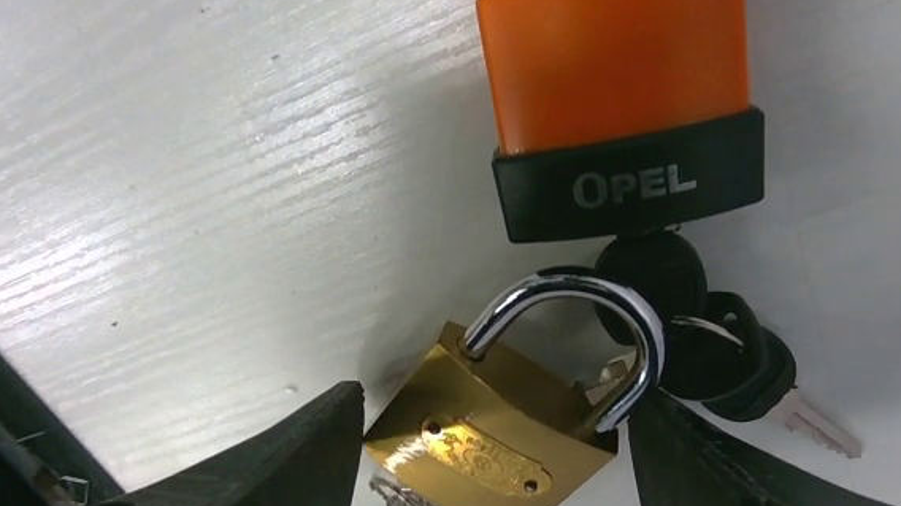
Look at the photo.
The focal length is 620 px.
**Someone named the side of the key at pixel (770,397) that the padlock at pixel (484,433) is on and got it right. Which side did they name, right or left?**
left

**Which direction, left or right, is a sideways-moving arm going if it passes over the padlock before the key at pixel (770,397)?**
right

